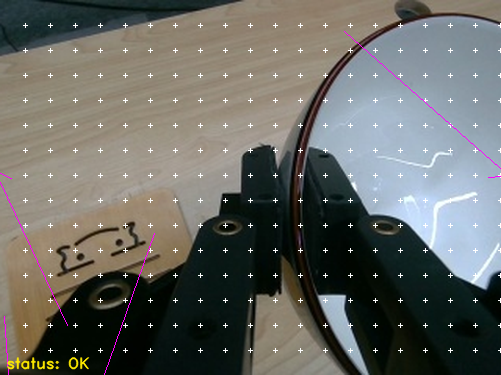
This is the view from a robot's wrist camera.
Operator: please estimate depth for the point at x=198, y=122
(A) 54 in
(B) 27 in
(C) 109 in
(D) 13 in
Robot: (D) 13 in
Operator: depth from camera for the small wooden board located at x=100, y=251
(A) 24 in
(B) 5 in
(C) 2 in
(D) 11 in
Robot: (D) 11 in
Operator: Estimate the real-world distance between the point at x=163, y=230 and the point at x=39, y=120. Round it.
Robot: 7 in.
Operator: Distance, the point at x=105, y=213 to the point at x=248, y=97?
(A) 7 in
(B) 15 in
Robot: (A) 7 in
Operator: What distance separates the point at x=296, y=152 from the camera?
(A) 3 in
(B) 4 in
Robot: (B) 4 in
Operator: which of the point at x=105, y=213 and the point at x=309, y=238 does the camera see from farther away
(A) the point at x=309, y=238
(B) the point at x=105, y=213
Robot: (B) the point at x=105, y=213
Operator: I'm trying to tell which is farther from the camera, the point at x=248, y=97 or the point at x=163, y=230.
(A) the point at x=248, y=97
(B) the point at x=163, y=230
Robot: (A) the point at x=248, y=97
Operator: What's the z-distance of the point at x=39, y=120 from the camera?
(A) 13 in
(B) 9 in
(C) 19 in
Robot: (A) 13 in
